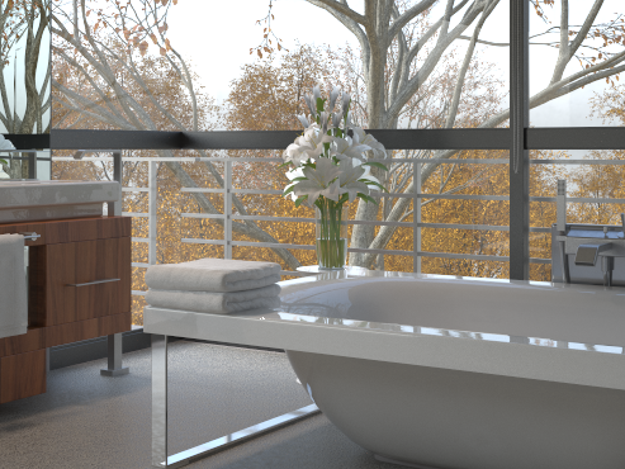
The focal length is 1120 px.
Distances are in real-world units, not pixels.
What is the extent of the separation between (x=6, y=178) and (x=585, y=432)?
269cm

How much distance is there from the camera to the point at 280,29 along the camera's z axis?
25.7 feet

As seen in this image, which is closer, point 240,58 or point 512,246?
point 512,246

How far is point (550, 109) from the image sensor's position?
6.49 metres

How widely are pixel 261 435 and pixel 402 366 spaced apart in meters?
0.85

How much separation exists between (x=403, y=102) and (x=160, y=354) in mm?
15319

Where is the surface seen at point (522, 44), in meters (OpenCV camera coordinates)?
(0.89, -0.80, 4.79)

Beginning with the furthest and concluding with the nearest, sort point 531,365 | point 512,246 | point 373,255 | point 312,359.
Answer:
point 373,255 > point 512,246 > point 312,359 > point 531,365

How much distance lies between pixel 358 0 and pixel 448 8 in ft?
36.3

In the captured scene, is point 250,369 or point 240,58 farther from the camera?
point 240,58

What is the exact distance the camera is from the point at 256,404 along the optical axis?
441 cm

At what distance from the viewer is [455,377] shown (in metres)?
3.21

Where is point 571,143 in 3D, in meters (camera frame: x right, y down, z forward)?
(1.07, -0.38, 4.73)

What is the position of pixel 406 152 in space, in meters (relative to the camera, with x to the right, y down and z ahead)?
(3.61, -3.17, 43.64)

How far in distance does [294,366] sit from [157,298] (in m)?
0.50

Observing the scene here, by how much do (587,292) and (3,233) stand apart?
210 cm

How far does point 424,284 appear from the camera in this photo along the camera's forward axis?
4.26 meters

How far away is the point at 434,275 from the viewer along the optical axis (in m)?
4.39

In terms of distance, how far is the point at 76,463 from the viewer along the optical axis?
141 inches

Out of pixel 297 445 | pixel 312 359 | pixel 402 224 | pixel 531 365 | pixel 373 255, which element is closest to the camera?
pixel 531 365

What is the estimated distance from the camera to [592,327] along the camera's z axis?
154 inches

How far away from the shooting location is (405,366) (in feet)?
10.8

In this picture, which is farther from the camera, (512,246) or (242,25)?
(242,25)
